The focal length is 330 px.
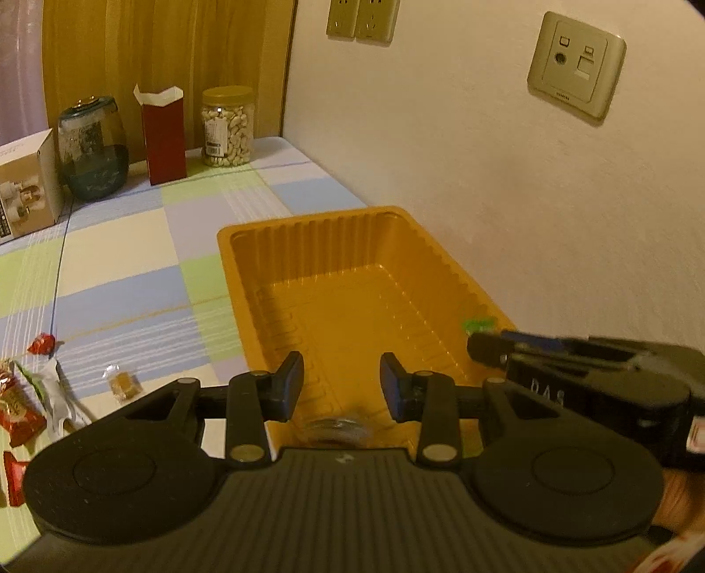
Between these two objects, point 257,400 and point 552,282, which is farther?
point 552,282

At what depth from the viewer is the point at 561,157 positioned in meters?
0.238

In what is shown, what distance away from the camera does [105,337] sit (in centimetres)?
25.9

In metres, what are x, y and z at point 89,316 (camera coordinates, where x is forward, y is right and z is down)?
(0.271, -0.267, 0.039)

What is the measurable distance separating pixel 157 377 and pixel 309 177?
413mm

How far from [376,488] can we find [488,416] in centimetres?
4.6

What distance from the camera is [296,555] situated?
3.6 centimetres

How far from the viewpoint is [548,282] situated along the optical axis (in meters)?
0.286

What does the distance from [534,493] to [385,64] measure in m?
0.475

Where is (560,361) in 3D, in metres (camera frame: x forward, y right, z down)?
(0.116, 0.093, 0.035)

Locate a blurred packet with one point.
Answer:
[331, 429]

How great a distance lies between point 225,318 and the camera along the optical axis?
1.000 ft

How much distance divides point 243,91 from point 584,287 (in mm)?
572

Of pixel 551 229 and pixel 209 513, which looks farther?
pixel 551 229

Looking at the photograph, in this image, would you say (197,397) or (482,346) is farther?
(482,346)

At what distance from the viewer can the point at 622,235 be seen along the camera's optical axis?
20.7 centimetres

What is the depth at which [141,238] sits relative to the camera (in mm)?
373

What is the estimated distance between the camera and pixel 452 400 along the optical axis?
0.272ft
